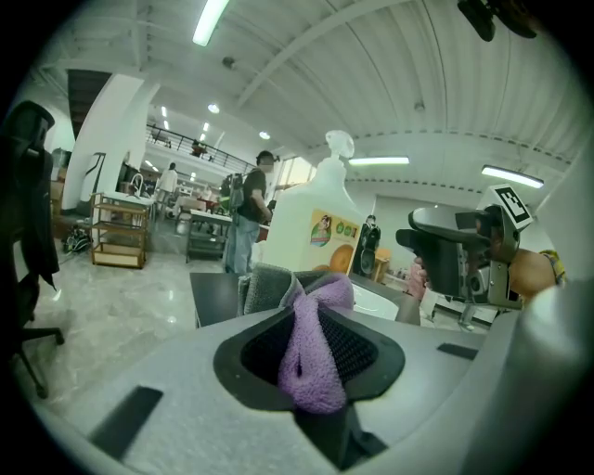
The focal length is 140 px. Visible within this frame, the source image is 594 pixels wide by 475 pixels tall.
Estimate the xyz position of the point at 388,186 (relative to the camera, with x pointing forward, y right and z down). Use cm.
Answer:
(374.5, 260.0, -158.2)

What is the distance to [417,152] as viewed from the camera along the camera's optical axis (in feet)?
6.725

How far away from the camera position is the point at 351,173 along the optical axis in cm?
407.6

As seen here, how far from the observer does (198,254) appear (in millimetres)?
2215

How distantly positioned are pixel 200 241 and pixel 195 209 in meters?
1.311

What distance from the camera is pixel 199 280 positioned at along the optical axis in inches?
11.81

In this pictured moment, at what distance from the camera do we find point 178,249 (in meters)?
1.944

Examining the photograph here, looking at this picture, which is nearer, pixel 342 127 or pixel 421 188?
pixel 342 127

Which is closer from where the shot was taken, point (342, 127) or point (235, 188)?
point (235, 188)

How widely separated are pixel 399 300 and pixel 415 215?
604 mm

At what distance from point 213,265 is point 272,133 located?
2863 mm

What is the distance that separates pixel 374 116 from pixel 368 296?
262.0 centimetres

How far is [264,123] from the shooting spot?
2368 mm

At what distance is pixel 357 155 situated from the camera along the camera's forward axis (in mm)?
2946

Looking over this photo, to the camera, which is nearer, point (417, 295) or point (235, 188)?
point (235, 188)

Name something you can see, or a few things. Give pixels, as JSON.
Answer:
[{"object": "purple cloth", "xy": [321, 345]}, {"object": "white soap dispenser", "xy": [314, 221]}]

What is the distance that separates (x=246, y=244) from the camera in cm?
159.5

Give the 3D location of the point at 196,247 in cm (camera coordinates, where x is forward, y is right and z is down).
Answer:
(206.2, -181.1, 15.8)
